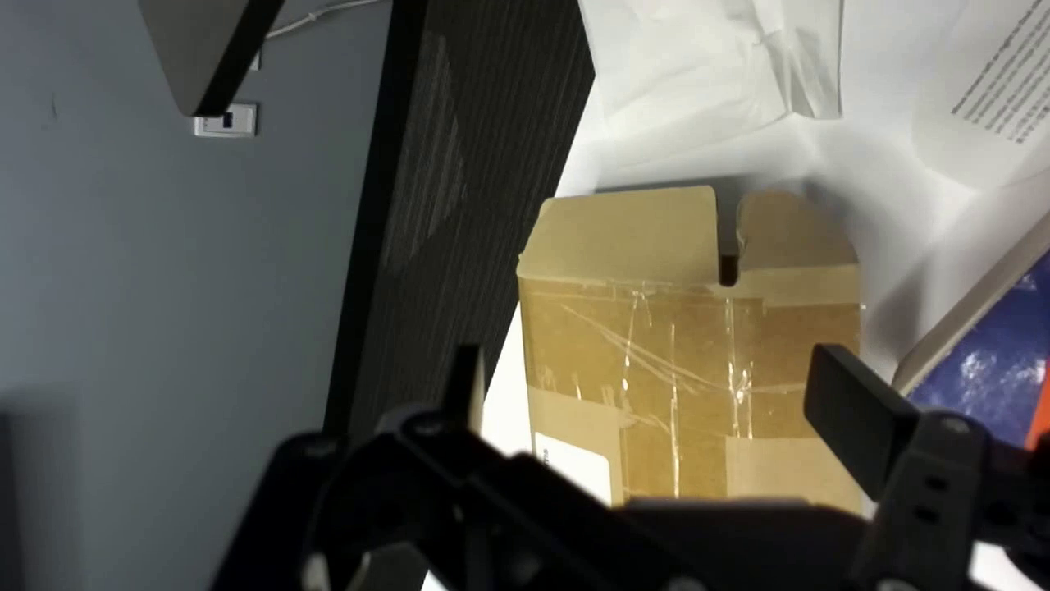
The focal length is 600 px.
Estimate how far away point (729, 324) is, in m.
0.203
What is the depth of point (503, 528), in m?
0.088
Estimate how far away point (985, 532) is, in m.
0.113
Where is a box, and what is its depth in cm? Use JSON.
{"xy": [690, 354], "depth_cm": 21.4}
